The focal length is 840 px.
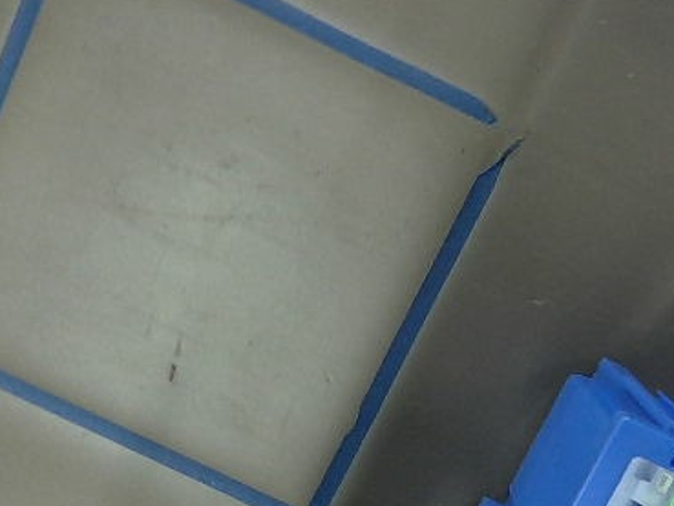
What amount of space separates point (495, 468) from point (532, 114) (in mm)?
186

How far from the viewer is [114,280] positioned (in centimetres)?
45.2

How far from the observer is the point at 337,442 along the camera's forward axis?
1.469 ft

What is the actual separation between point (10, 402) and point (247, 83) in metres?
0.212

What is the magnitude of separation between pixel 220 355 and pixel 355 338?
0.072m

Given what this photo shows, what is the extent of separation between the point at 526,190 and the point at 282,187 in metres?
0.124

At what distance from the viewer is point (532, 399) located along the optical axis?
1.423ft

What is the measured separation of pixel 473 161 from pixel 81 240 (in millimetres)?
206

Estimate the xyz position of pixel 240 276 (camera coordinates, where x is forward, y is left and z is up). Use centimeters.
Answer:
(44.4, 5.0, -1.3)

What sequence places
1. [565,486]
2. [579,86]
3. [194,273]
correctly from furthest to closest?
[194,273] > [579,86] > [565,486]

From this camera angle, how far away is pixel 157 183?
444 mm

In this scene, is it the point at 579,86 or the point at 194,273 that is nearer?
the point at 579,86

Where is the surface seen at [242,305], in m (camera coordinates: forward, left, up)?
(0.446, 0.049, -0.028)

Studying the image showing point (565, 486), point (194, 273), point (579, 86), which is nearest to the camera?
point (565, 486)

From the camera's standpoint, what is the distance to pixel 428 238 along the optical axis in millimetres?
432

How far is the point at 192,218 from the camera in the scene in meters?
0.444

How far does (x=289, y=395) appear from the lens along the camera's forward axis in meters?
0.448

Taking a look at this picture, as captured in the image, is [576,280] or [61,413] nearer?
[576,280]

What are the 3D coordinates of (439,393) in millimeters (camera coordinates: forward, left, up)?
(439, -54, -74)

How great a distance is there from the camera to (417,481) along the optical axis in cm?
44.5

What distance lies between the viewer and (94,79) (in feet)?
1.451

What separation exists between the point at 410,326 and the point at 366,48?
5.56 inches
